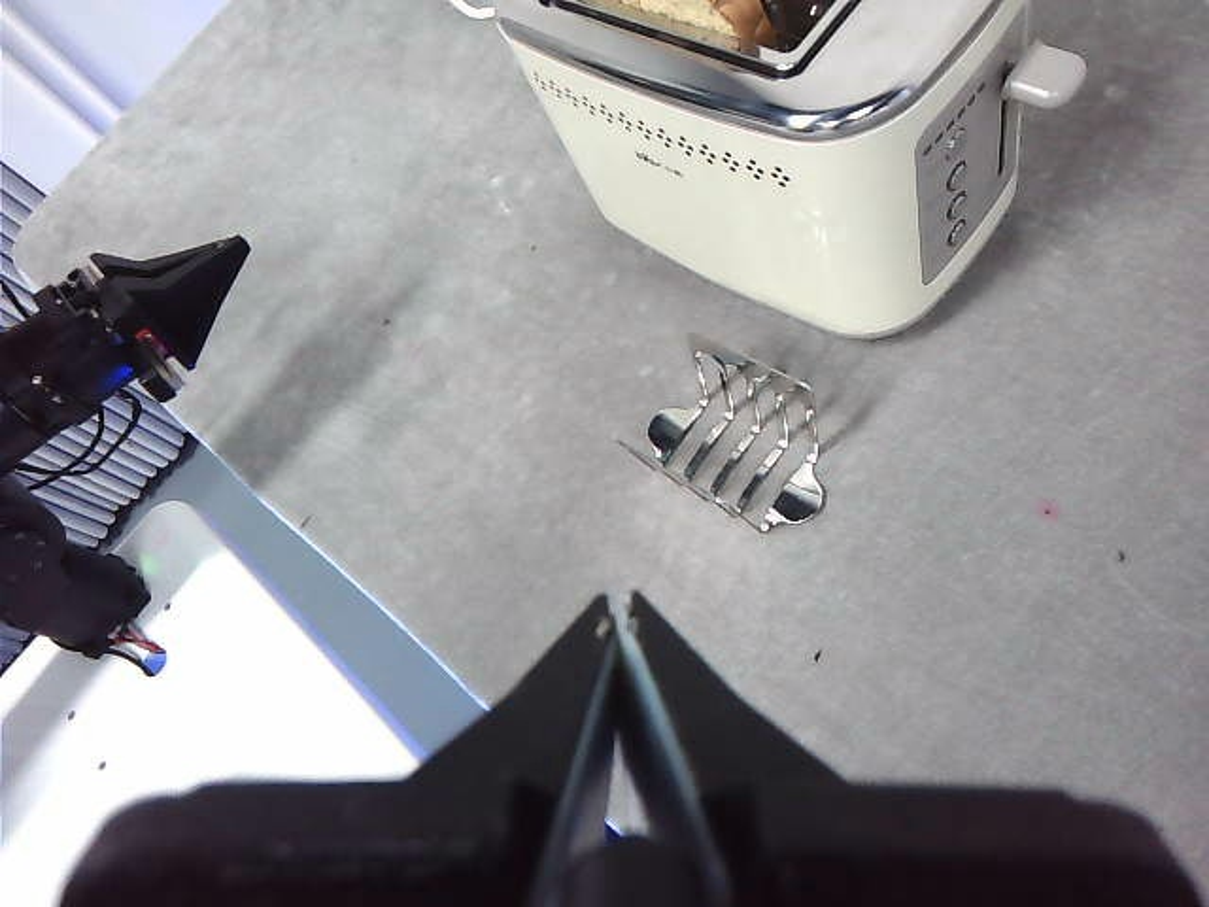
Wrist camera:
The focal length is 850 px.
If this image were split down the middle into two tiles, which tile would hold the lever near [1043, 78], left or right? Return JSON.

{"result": "right"}

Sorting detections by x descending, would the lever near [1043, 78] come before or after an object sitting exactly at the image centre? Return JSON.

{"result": "before"}

